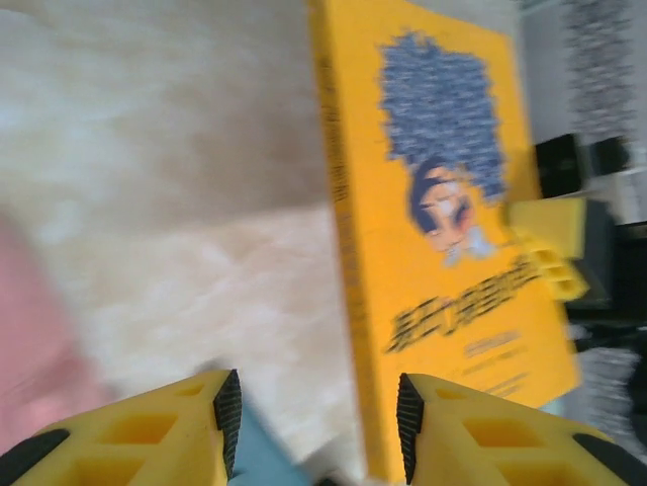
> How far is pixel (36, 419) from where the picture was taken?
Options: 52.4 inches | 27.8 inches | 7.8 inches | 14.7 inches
7.8 inches
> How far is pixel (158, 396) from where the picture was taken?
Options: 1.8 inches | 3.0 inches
3.0 inches
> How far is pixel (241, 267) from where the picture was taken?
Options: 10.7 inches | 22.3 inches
10.7 inches
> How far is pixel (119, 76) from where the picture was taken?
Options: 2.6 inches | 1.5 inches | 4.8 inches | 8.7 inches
8.7 inches
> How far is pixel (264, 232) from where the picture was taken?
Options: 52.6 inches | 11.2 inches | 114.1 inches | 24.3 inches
11.2 inches
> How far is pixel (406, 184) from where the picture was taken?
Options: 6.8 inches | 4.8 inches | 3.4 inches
6.8 inches
